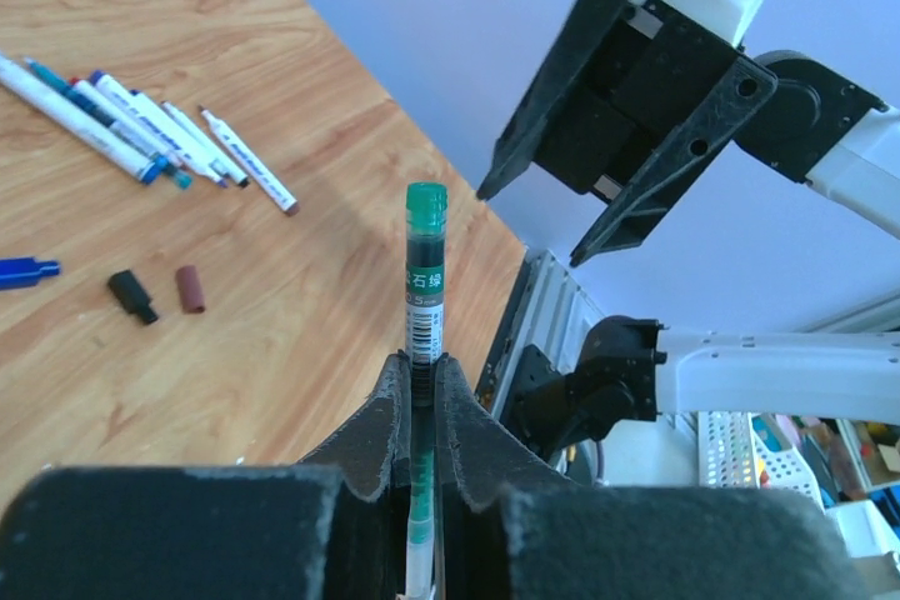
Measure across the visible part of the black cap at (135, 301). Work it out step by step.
Real size ≈ 3.4 cm
Endpoints: (115, 273), (151, 322)
Apparent size = √((151 - 115)² + (322 - 273)²) = 61 px
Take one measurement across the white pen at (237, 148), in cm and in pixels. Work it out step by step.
Real size ≈ 11.0 cm
Endpoints: (200, 107), (296, 212)
Apparent size = √((296 - 200)² + (212 - 107)²) = 142 px
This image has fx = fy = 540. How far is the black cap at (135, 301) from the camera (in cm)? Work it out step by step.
Distance from the camera = focal length × real size / apparent size = 540 × 3.4 / 61 = 30.1 cm
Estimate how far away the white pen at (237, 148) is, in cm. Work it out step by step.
Distance from the camera = focal length × real size / apparent size = 540 × 11.0 / 142 = 41.8 cm
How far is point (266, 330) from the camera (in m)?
0.377
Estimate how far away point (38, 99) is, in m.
0.327
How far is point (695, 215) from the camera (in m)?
0.682
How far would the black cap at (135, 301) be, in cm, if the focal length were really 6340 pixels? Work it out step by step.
Distance from the camera = focal length × real size / apparent size = 6340 × 3.4 / 61 = 353.4 cm
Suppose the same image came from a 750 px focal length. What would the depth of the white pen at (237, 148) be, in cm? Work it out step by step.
Distance from the camera = focal length × real size / apparent size = 750 × 11.0 / 142 = 58.1 cm
